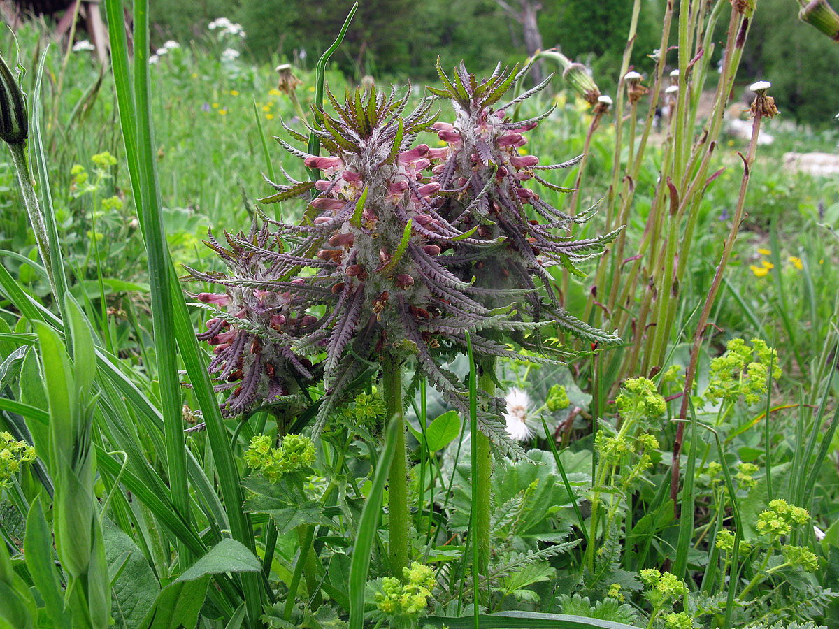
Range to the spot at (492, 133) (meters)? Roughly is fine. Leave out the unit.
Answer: 0.34
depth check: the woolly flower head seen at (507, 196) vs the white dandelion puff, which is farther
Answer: white dandelion puff
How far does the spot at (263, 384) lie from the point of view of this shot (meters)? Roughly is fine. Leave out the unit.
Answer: 0.34
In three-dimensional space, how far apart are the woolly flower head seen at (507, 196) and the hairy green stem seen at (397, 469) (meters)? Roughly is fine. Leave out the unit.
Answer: 0.12
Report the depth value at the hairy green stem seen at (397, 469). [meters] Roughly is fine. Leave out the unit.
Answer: 0.33
